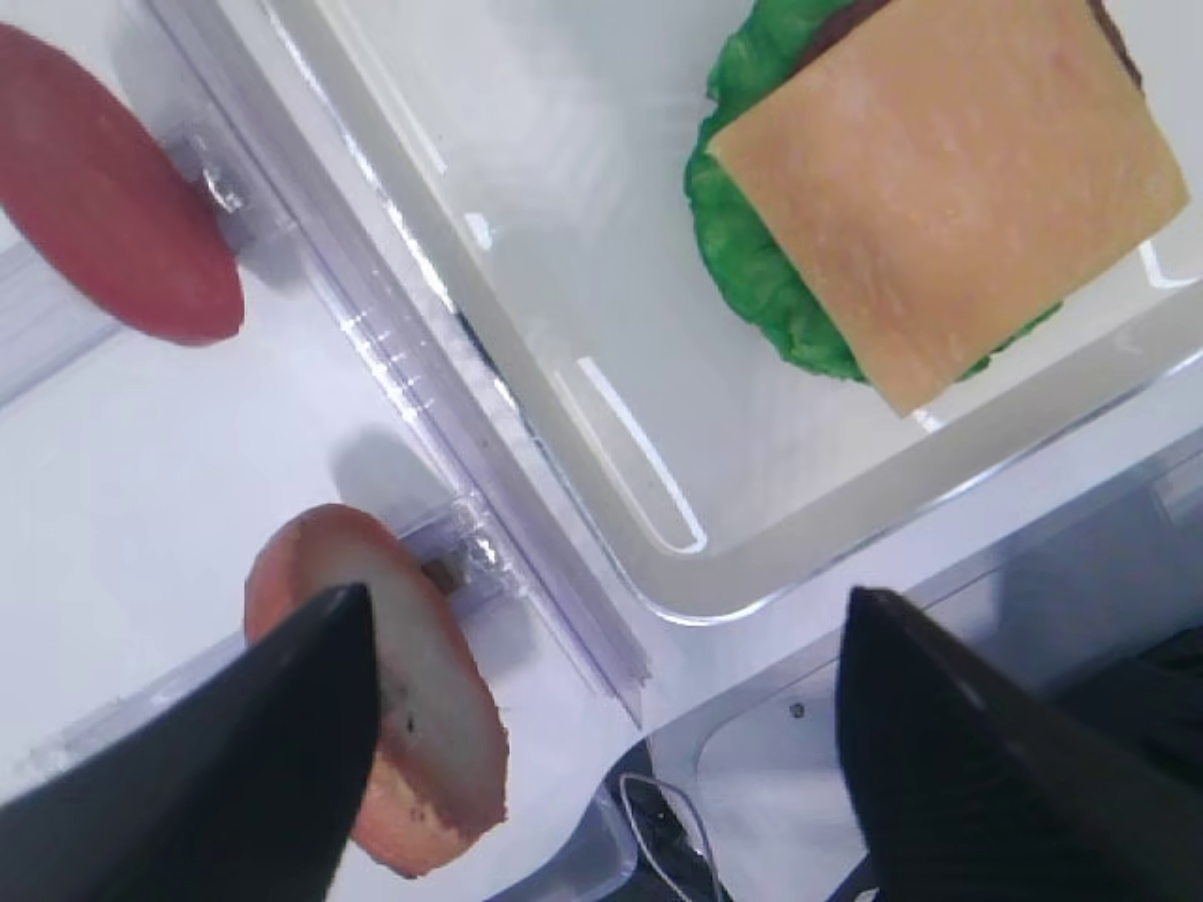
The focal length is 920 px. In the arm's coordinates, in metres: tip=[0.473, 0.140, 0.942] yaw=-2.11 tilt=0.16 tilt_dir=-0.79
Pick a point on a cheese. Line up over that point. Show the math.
Cheese: at (967, 158)
Going straight down, the gripper lands at: (580, 385)
Gap right in the image ≈ 0.091 m
Gap up in the image ≈ 0.062 m
Image right, in the arm's axes = (cos(yaw), sin(yaw)) = (cos(-2.11), sin(-2.11)) = (-0.513, -0.858)
Image up, in the arm's axes = (-sin(yaw), cos(yaw)) = (0.858, -0.513)
Move = gap right × image right + gap up × image up = 0.091 × (-0.513, -0.858) + 0.062 × (0.858, -0.513) = (0.007, -0.110) m
Goal = tip + move = (0.473, 0.140) + (0.007, -0.110) = (0.480, 0.030) m
Length of the move = √(0.007² + (-0.110)²) = 0.110 m
Lined up before the move (within 0.02 m)? 0.110 ≥ 0.02, so no
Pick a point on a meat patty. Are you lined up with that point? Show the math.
Meat patty: at (824, 36)
Going straight down, the gripper lands at: (580, 385)
Gap right in the image ≈ 0.059 m
Gap up in the image ≈ 0.092 m
Image right, in the arm's axes = (cos(yaw), sin(yaw)) = (cos(-2.11), sin(-2.11)) = (-0.513, -0.858)
Image up, in the arm's axes = (-sin(yaw), cos(yaw)) = (0.858, -0.513)
Move = gap right × image right + gap up × image up = 0.059 × (-0.513, -0.858) + 0.092 × (0.858, -0.513) = (0.049, -0.098) m
Goal = tip + move = (0.473, 0.140) + (0.049, -0.098) = (0.522, 0.042) m
Length of the move = √(0.049² + (-0.098)²) = 0.110 m
Lined up (within 0.02 m)? 0.110 ≥ 0.02, so no
